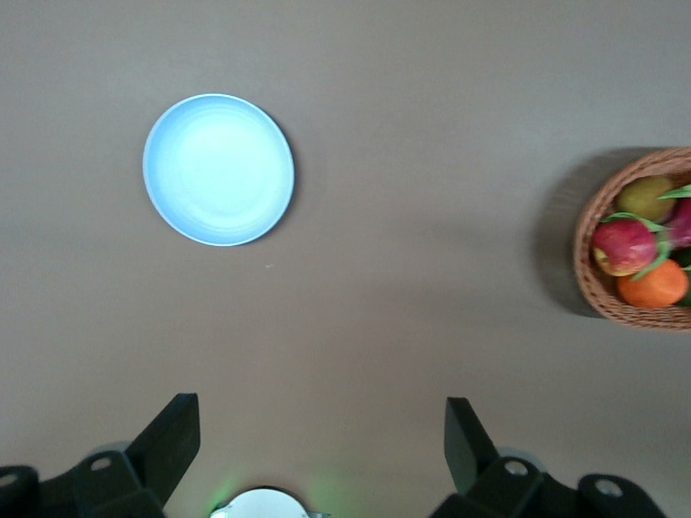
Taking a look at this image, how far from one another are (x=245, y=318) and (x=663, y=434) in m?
0.704

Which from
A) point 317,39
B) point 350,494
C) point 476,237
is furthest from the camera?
point 350,494

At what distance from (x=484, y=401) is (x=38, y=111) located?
77.4 centimetres

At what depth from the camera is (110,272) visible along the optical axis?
61.6 centimetres

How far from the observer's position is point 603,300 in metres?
0.569

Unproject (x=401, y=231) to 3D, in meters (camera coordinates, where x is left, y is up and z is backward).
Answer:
(-0.075, 0.046, -0.601)

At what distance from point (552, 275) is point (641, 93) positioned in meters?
0.270

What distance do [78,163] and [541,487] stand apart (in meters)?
0.666

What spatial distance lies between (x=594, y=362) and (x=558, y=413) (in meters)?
0.102

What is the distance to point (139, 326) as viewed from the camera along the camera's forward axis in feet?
2.089

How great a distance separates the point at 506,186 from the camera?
0.586m

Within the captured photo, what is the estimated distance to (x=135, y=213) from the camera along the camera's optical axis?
1.948 ft

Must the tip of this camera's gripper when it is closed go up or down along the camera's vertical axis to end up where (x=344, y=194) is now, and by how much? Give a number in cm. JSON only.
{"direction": "up", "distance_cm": 15.9}

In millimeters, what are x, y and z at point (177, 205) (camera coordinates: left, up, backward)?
(237, 80, -578)

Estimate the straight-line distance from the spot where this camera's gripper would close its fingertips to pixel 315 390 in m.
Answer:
0.519

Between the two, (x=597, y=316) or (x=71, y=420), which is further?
(x=71, y=420)

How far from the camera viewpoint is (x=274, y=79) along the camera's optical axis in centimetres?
55.0

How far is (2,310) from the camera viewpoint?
630 millimetres

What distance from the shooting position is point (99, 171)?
579 mm

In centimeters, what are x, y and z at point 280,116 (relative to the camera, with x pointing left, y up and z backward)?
(9.3, 19.9, -56.2)

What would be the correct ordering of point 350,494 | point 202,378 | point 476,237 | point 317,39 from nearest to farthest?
1. point 317,39
2. point 476,237
3. point 202,378
4. point 350,494

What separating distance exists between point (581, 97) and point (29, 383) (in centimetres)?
92.5

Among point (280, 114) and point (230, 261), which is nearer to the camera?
point (280, 114)

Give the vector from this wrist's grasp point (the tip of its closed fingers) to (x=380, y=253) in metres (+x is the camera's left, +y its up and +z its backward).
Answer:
(-0.056, 0.078, -0.444)

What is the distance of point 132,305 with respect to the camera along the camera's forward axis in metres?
0.628

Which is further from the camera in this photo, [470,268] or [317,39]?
[470,268]

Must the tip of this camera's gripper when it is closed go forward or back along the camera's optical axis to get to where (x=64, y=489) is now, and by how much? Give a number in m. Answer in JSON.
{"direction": "back", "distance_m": 0.064}
